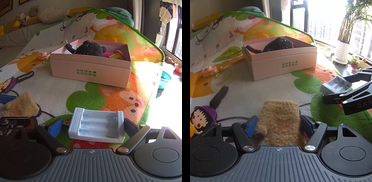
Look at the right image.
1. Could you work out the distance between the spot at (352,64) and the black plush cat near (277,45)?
1.851 m
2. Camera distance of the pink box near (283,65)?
0.266 m
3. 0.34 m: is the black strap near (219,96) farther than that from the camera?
no
